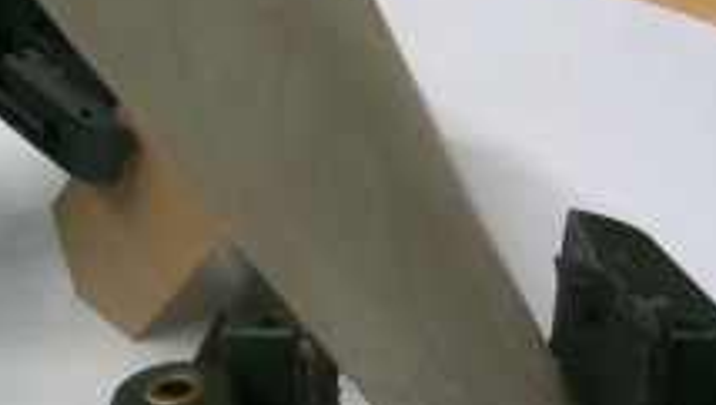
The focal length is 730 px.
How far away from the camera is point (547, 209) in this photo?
0.295m

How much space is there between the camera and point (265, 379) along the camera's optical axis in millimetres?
74

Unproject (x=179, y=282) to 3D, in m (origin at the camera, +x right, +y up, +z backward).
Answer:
(-0.057, -0.026, -0.232)

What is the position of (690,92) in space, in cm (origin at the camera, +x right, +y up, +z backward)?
(16.1, 5.3, -34.9)

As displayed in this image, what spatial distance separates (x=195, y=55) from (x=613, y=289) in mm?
52

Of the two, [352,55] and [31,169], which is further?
[31,169]

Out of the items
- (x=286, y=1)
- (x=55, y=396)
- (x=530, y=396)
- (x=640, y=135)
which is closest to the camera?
(x=286, y=1)

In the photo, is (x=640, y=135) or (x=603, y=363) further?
(x=640, y=135)

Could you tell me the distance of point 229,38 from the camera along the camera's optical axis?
0.208 ft

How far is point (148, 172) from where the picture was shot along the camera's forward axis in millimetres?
219

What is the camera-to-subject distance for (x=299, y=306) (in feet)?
0.249

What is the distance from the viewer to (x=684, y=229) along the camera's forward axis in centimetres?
27.1

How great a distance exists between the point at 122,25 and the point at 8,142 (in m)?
0.412

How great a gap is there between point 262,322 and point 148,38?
31 mm

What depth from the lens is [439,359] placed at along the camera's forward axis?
3.15 inches

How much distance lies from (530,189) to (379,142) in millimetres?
250

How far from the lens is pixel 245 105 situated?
0.218 ft

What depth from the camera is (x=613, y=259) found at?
8.6 centimetres

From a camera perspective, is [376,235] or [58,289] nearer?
[376,235]

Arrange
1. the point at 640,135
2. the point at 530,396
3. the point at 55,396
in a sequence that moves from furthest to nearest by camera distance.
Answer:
1. the point at 640,135
2. the point at 55,396
3. the point at 530,396

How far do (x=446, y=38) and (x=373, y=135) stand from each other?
1.283ft

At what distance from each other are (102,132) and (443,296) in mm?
154

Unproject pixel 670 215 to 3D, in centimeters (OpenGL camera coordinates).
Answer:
(12.1, -0.5, -27.8)
